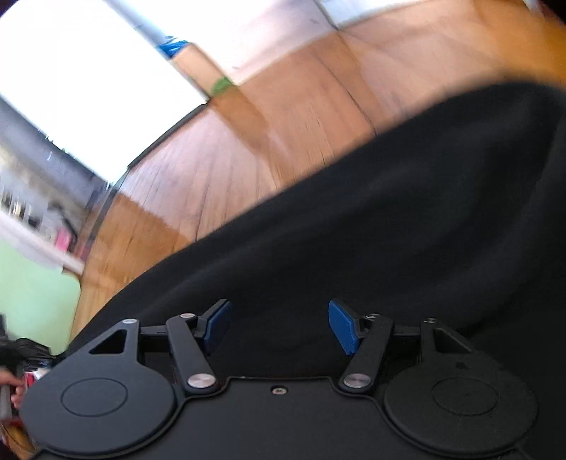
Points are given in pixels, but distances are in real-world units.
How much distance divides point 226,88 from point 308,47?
1.463ft

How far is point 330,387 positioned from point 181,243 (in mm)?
516

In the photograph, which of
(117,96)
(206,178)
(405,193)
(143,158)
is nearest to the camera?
(405,193)

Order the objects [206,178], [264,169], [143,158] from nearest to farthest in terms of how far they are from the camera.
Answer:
[264,169] < [206,178] < [143,158]

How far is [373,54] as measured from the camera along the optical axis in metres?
0.51

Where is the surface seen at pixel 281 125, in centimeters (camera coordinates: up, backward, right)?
(26.6, -53.9, 0.8)

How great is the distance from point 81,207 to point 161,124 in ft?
4.97

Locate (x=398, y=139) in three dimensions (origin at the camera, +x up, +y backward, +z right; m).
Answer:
(0.128, -0.272, 0.143)

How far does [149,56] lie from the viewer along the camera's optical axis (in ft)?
2.86

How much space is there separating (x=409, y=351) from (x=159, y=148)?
1.39 metres

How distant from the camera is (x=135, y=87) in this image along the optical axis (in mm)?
1005

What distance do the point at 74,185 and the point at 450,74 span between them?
281.1 centimetres

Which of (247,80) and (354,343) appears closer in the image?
(354,343)

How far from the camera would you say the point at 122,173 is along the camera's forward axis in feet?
4.90

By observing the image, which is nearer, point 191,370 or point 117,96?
point 191,370

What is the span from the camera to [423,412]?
0.04 meters

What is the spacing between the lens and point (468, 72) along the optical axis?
0.30m

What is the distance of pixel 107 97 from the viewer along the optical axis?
40.14 inches

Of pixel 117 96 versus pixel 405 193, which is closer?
pixel 405 193

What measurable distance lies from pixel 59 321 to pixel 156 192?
66.1 cm

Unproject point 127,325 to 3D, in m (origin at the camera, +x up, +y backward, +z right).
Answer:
(-0.029, -0.082, -0.055)

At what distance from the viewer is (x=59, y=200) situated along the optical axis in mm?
1809

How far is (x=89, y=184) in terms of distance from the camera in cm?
204.6
